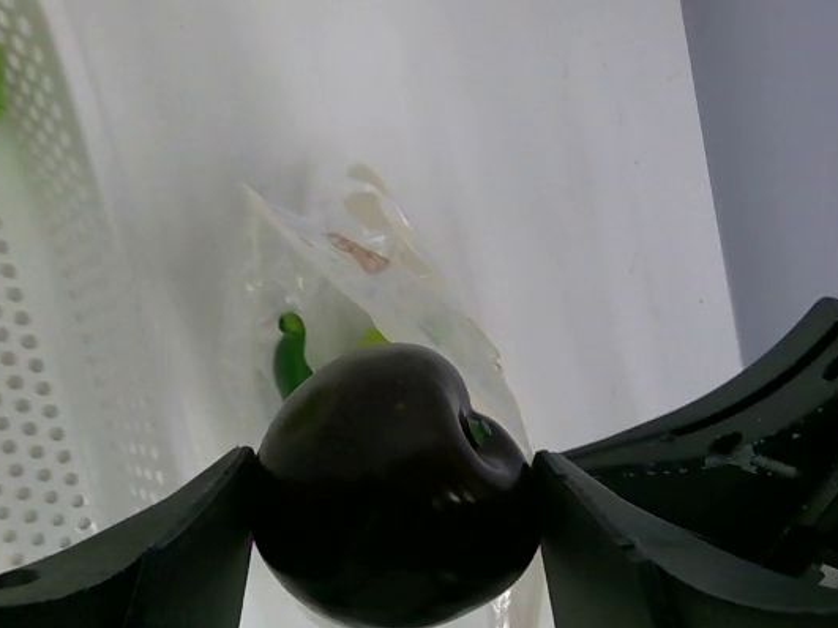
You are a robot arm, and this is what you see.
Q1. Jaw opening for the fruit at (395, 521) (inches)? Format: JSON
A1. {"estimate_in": 2.1}

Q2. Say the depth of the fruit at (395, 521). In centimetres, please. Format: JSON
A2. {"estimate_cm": 11.1}

